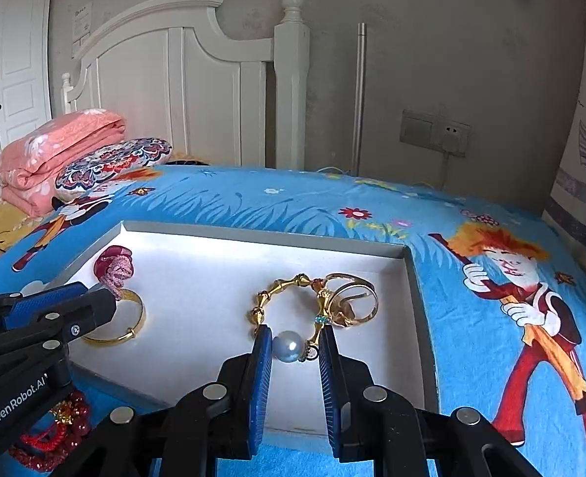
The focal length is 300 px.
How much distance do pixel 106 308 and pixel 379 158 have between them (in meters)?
0.762

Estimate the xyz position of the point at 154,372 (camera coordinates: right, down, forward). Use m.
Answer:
(-0.092, 0.086, 0.170)

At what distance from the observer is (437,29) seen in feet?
1.798

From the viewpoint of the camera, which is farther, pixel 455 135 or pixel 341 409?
pixel 455 135

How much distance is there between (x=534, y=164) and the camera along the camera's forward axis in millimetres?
570

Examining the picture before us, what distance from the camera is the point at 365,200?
0.414 meters

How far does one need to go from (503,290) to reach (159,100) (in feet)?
3.820

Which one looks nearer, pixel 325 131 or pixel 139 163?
pixel 139 163

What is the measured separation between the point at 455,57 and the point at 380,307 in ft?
2.247

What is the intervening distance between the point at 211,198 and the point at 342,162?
511mm

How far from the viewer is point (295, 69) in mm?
702

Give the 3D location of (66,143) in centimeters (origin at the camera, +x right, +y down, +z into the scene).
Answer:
(-84.6, -37.5, 86.6)

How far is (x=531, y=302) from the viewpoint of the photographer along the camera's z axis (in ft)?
0.743

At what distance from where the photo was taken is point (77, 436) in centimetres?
11.0

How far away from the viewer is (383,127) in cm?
73.4

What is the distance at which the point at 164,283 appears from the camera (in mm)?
244

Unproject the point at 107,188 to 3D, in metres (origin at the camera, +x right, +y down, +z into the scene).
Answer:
(-0.322, -0.093, 0.454)

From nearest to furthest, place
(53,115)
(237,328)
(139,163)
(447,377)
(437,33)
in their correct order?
(447,377), (237,328), (437,33), (139,163), (53,115)

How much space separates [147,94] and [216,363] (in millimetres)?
1152

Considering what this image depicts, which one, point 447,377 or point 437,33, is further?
point 437,33

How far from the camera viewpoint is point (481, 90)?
56.9 cm

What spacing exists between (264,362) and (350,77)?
0.793 metres

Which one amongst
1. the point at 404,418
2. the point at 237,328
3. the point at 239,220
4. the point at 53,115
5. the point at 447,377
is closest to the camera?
the point at 404,418
